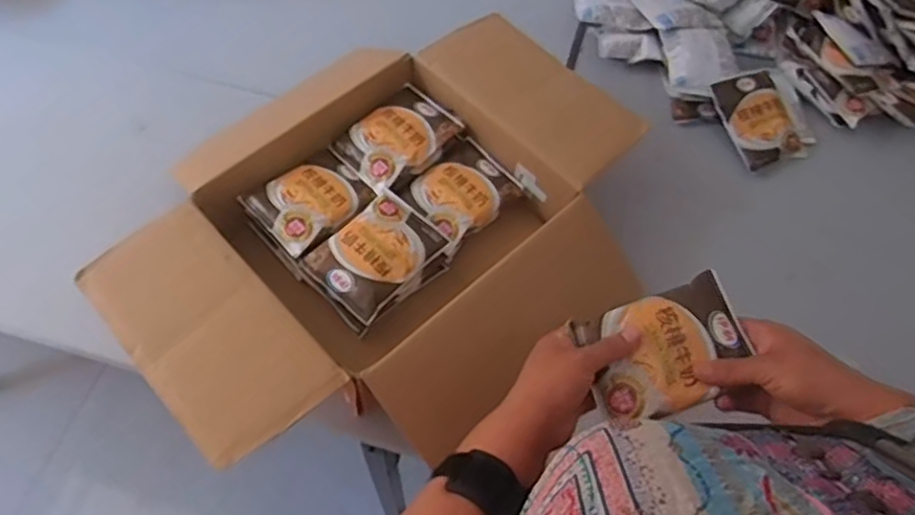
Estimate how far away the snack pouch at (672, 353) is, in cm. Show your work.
Edge pixels: (592, 394), (747, 336)
Physical size ≈ 13.1 cm
Apparent size = √((747 - 592)² + (394 - 336)²) = 165 px
Focal length ≈ 690 px
Distance from the camera = focal length × physical size / apparent size = 690 × 13.1 / 165 = 54.8 cm
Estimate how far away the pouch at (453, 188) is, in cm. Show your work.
Edge pixels: (430, 222), (497, 162)
Physical size ≈ 10.6 cm
Apparent size = √((497 - 430)² + (222 - 162)²) = 90 px
Distance from the camera = focal length × physical size / apparent size = 690 × 10.6 / 90 = 81.3 cm
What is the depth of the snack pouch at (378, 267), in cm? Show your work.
Edge pixels: (332, 299), (427, 221)
Physical size ≈ 13.3 cm
Apparent size = √((427 - 332)² + (299 - 221)²) = 123 px
Distance from the camera = focal length × physical size / apparent size = 690 × 13.3 / 123 = 74.6 cm
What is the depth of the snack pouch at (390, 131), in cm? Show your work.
Edge pixels: (360, 177), (445, 109)
Physical size ≈ 13.0 cm
Apparent size = √((445 - 360)² + (177 - 109)²) = 109 px
Distance from the camera = focal length × physical size / apparent size = 690 × 13.0 / 109 = 82.3 cm
